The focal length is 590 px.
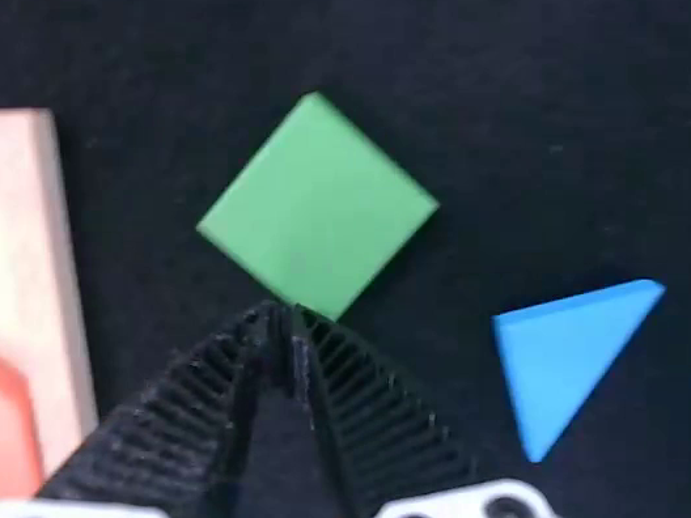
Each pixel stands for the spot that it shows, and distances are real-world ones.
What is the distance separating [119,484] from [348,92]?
85mm

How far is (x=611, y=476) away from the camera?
0.145m

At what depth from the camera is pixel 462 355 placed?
138 mm

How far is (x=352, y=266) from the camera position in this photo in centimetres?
12.3

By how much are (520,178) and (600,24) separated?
0.113 ft

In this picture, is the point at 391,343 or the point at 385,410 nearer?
the point at 385,410

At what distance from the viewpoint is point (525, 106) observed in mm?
126

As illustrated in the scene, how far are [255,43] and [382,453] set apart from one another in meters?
0.084

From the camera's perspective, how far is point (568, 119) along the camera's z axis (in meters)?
0.127

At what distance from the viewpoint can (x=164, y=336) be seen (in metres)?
0.136

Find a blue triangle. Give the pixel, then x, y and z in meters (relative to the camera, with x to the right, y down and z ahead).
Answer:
(575,338), at (0.049, 0.017, 0.129)

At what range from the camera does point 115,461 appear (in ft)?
0.280

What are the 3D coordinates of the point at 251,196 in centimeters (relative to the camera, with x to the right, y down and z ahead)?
(-1.9, -1.3, 12.0)

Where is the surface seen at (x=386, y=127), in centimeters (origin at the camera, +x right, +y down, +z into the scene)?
(0.9, -2.8, 12.7)

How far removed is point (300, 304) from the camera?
0.124 metres

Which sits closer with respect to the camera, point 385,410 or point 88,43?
point 385,410

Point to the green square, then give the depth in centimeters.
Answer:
(316, 206), 12.1 centimeters
